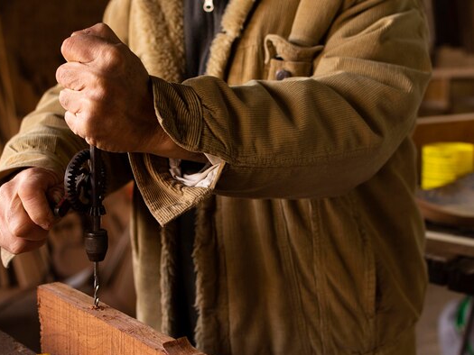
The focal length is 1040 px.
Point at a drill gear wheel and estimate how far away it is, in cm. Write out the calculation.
Pixel: (83, 183)
Opposite edges: (79, 152), (87, 213)
Size in the image = sqrt((87 - 79)^2 + (213 - 152)^2) = 62 px
Actual size: about 7.8 cm
Distance = focal length * actual size / size in the image = 1040 * 7.8 / 62 = 130.8 cm
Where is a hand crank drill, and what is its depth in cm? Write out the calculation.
Pixel: (87, 204)
Opposite edges: (81, 151), (97, 304)
Size in the image = sqrt((97 - 81)^2 + (304 - 151)^2) = 154 px
Actual size: about 19.8 cm
Distance = focal length * actual size / size in the image = 1040 * 19.8 / 154 = 133.7 cm
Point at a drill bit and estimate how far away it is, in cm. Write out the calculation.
Pixel: (96, 285)
Opposite edges: (96, 262), (96, 307)
Size in the image = 307 - 262 = 45 px
Actual size: about 6.0 cm
Distance = focal length * actual size / size in the image = 1040 * 6.0 / 45 = 138.7 cm
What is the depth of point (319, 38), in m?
1.53
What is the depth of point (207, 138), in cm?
125.4
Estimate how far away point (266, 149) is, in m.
1.29
